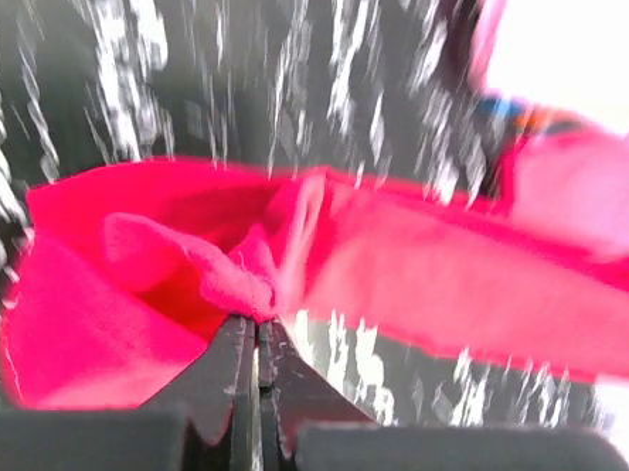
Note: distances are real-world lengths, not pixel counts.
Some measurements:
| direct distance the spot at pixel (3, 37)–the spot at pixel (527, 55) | 21.2 in |
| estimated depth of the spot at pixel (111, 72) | 16.7 in |
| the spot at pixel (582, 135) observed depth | 28.3 in |
